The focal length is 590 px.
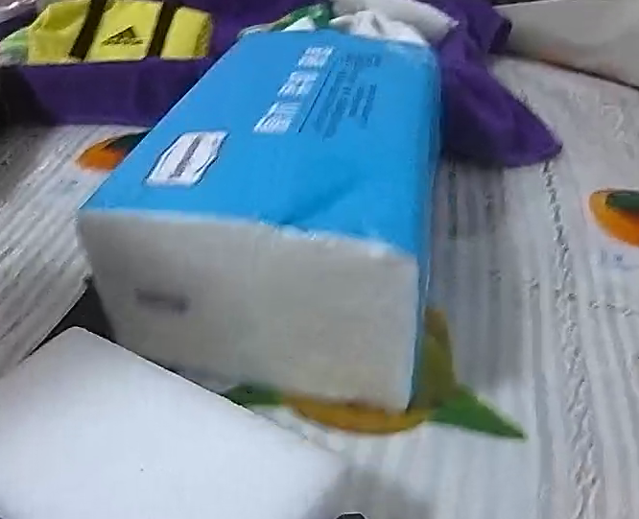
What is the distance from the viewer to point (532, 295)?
201 millimetres

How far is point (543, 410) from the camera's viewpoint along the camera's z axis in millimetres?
161

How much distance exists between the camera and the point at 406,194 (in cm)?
14.4

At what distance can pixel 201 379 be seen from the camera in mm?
168

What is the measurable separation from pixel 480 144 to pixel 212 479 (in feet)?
0.69

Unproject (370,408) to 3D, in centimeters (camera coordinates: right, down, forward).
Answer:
(1.5, 4.0, 15.9)

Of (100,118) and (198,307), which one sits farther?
(100,118)

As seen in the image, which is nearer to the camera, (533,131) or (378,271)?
(378,271)

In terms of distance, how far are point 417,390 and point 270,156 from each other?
0.08 metres

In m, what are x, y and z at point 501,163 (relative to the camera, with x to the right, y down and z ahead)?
(0.087, -0.047, 0.270)

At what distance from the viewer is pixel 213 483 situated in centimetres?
10.5

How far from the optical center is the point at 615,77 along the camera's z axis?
407 mm

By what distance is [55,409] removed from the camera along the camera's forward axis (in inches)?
4.54

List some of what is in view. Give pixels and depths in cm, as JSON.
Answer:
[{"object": "fruit-print tablecloth", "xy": [634, 389], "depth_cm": 16.8}, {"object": "white foam block", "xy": [144, 496], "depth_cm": 10.0}, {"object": "blue tissue pack", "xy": [278, 197], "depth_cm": 14.0}]

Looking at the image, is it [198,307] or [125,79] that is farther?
[125,79]

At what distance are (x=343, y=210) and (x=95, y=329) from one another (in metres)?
0.10

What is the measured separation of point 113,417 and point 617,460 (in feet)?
0.45

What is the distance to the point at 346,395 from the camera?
0.521ft
